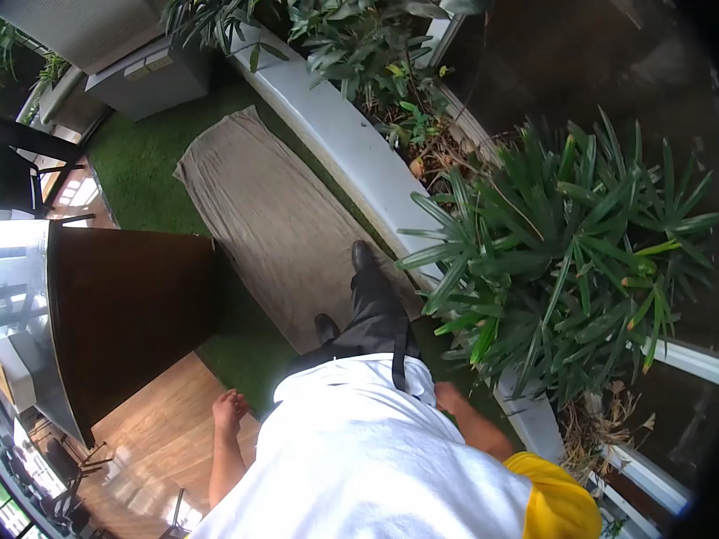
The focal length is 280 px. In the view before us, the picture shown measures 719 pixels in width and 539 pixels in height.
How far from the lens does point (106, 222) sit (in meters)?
1.092

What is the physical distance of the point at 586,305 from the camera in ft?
0.980

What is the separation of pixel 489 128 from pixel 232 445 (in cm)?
114.1

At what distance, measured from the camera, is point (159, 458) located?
1.239 metres

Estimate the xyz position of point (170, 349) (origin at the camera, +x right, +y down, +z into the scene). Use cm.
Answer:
(-80.7, 35.4, 95.8)

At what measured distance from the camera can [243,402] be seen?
61.2 cm

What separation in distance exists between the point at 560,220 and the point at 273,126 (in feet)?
4.145

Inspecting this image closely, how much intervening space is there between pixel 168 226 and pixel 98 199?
74.3 centimetres

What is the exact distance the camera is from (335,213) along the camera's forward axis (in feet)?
4.102

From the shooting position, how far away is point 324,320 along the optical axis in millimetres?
1270

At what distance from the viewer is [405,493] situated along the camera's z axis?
6.97 inches

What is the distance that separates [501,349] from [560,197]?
1.004 feet

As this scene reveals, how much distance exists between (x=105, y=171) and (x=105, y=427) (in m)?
1.873

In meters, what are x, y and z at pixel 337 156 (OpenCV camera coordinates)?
(-0.064, -0.355, 0.821)

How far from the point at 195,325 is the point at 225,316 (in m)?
0.158

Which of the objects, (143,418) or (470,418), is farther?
(143,418)

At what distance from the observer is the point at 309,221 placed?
49.17 inches

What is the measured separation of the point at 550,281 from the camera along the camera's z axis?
1.558 feet

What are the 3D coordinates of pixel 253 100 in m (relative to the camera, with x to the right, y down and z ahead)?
(-0.555, -0.907, 1.204)
